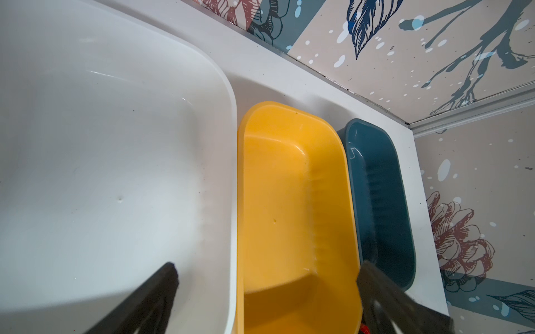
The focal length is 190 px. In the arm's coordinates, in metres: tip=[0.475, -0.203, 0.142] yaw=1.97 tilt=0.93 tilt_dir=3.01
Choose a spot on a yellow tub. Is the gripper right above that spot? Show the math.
Yellow tub: pixel (298, 253)
Spot straight below the gripper: (197, 248)
Gap right in the image ≈ 0.137 m
Gap up in the image ≈ -0.014 m
Image right, in the arm's axes = (cos(yaw), sin(yaw)) = (cos(1.97), sin(1.97)) = (-0.389, 0.921)
Image up, in the arm's axes = (-sin(yaw), cos(yaw)) = (-0.921, -0.389)
Move = gap right · image right + gap up · image up = 0.137 · (-0.389, 0.921) + (-0.014) · (-0.921, -0.389) = (-0.040, 0.132) m
Target = tip + move = (0.475, -0.203) + (-0.040, 0.132) = (0.435, -0.071) m
Length of the move = √((-0.040)² + 0.132²) = 0.138 m
Lined up (within 0.02 m)? 0.138 ≥ 0.02, so no
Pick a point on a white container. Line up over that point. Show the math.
White container: pixel (118, 106)
Spot straight below the gripper: (197, 248)
Gap right in the image ≈ -0.085 m
Gap up in the image ≈ 0.120 m
Image right, in the arm's axes = (cos(yaw), sin(yaw)) = (cos(1.97), sin(1.97)) = (-0.389, 0.921)
Image up, in the arm's axes = (-sin(yaw), cos(yaw)) = (-0.921, -0.389)
Move = gap right · image right + gap up · image up = -0.085 · (-0.389, 0.921) + 0.120 · (-0.921, -0.389) = (-0.077, -0.125) m
Target = tip + move = (0.475, -0.203) + (-0.077, -0.125) = (0.398, -0.328) m
Length of the move = √((-0.077)² + (-0.125)²) = 0.147 m
Lined up already (within 0.02 m)? 0.147 ≥ 0.02, so no
